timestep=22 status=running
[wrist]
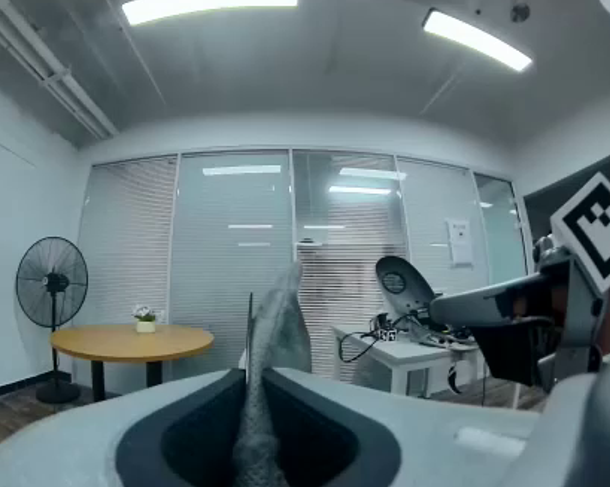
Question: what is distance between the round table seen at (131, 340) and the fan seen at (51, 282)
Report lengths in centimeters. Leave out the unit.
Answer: 116

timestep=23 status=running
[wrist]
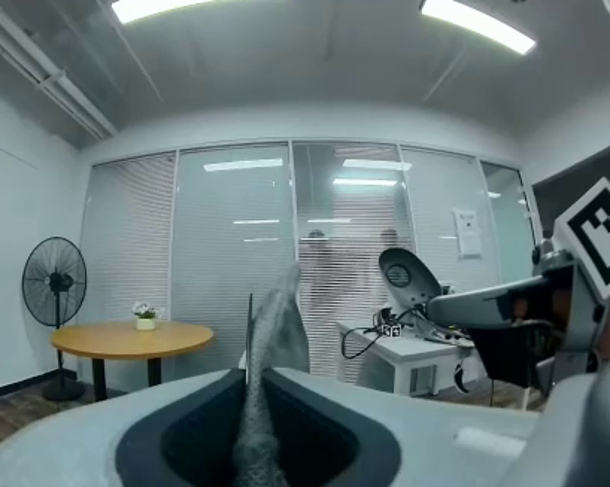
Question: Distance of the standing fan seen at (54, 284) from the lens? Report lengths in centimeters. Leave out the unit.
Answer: 112

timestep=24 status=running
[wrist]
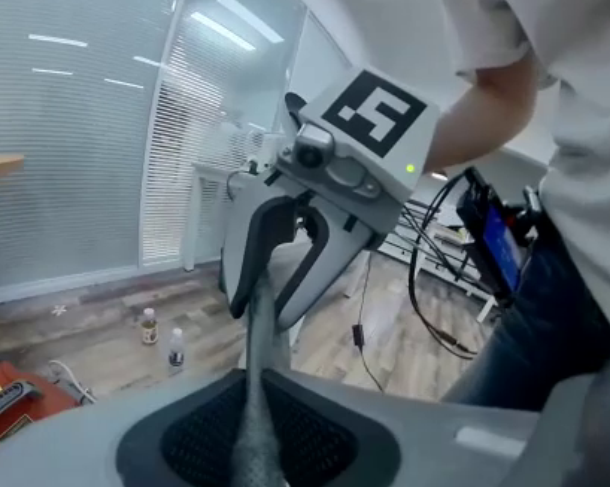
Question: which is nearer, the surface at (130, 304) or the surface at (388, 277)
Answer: surface at (130, 304)

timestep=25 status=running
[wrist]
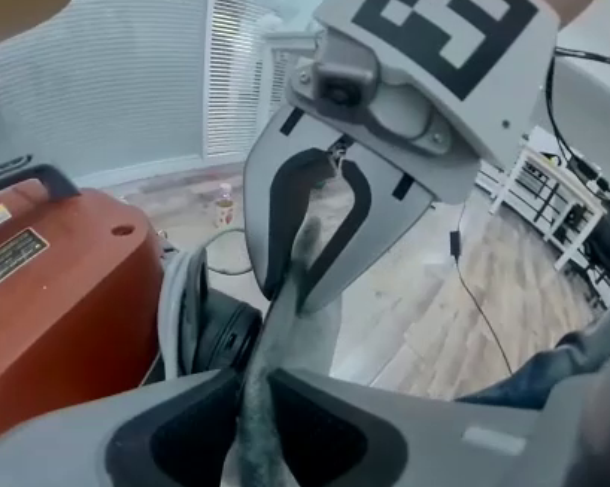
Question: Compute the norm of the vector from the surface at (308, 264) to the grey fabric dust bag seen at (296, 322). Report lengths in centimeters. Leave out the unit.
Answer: 4

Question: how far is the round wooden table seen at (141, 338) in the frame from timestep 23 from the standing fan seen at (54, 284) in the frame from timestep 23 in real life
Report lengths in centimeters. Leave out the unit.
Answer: 121

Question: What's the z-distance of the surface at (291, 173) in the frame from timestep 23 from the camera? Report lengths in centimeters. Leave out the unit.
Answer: 202

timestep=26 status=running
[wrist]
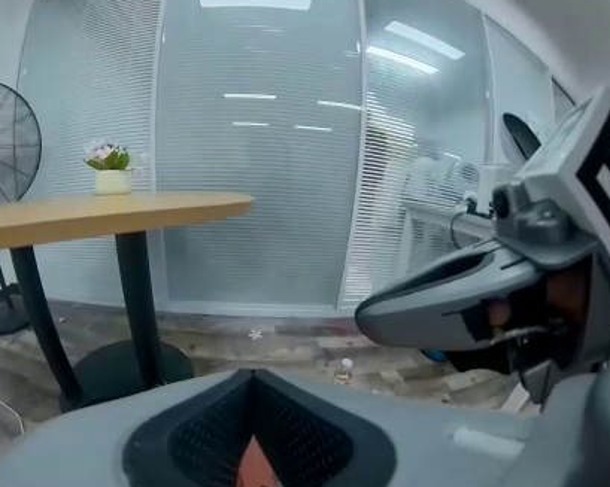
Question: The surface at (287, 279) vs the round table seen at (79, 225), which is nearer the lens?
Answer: round table seen at (79, 225)

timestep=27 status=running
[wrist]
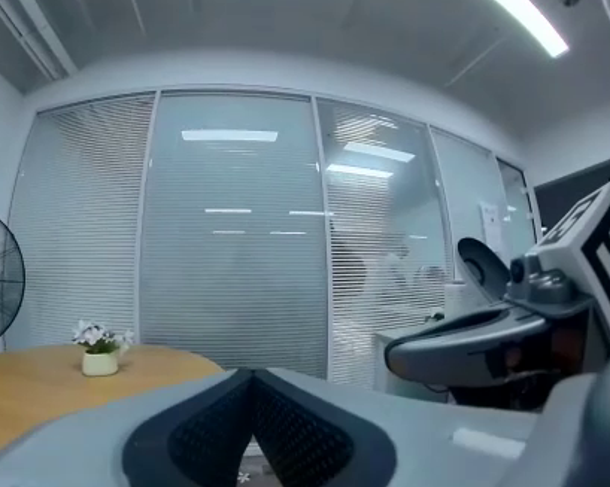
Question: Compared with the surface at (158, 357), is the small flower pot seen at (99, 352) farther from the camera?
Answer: no

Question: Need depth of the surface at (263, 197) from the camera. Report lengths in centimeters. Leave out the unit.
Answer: 129

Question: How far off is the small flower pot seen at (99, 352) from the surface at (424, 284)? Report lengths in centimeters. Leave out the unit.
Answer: 188

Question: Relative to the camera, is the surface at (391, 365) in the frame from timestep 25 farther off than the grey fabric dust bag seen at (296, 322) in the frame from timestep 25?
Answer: yes

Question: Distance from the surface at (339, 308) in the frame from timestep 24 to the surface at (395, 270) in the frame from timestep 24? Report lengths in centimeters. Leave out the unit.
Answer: 183

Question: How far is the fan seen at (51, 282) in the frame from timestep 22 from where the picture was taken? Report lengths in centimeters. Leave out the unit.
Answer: 109

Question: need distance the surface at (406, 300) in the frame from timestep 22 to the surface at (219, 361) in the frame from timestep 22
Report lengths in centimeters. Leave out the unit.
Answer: 150

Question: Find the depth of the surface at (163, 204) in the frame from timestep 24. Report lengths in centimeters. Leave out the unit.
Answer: 119

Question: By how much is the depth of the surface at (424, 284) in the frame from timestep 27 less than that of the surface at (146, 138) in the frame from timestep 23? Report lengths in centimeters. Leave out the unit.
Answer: 29

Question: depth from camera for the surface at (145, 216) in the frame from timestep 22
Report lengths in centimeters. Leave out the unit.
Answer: 174

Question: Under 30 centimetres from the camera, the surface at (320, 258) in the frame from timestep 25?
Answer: yes

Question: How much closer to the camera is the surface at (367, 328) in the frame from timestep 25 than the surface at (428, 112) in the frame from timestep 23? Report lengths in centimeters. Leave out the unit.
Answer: 181

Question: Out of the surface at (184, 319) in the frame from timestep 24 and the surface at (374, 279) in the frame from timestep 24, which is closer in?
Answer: surface at (184, 319) in the frame from timestep 24

